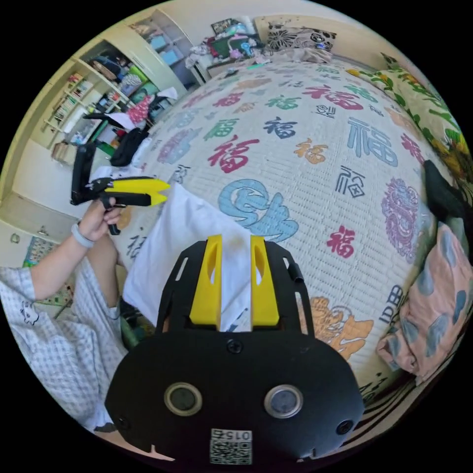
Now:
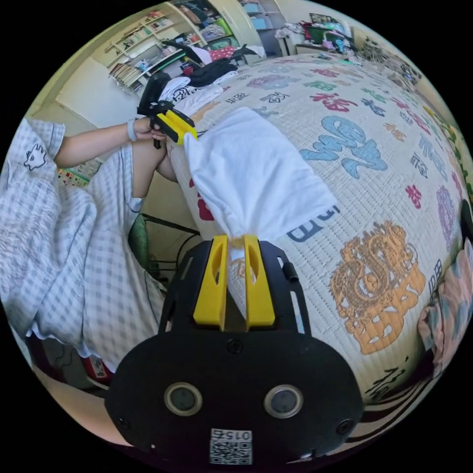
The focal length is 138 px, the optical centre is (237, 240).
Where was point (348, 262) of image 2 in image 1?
hidden
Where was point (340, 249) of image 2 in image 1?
hidden
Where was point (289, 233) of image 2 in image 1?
hidden
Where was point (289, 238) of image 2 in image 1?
hidden
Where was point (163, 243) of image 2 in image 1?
hidden
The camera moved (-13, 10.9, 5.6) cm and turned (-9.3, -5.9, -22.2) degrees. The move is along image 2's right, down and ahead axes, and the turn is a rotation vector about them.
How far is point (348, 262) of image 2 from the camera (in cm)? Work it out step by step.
Same point in image 1: hidden, so can't triangulate
Depth by eye ≈ 13.4 cm
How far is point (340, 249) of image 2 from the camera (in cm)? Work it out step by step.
Same point in image 1: hidden, so can't triangulate
Depth by eye ≈ 14.1 cm
